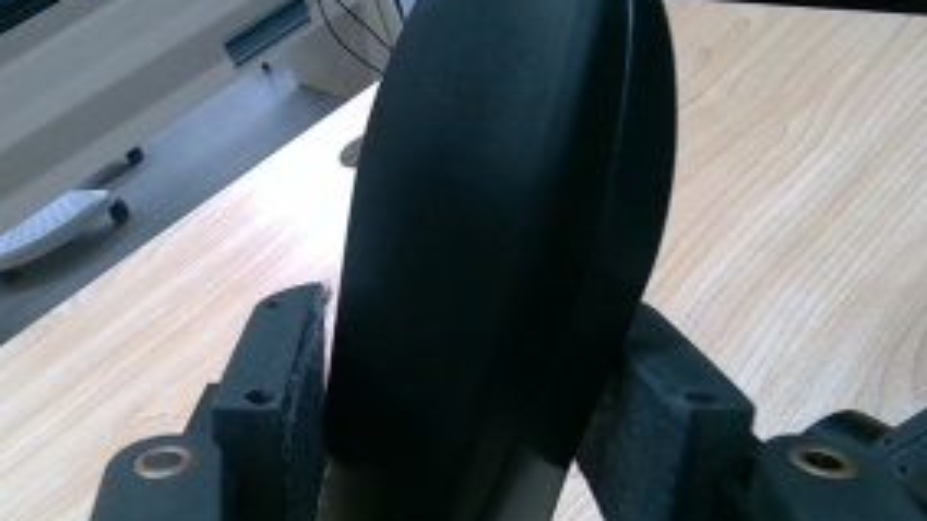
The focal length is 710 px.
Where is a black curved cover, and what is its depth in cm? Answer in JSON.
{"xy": [515, 165], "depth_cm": 7.3}
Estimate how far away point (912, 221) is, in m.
0.320
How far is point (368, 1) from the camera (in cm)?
163.4
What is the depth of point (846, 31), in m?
0.438
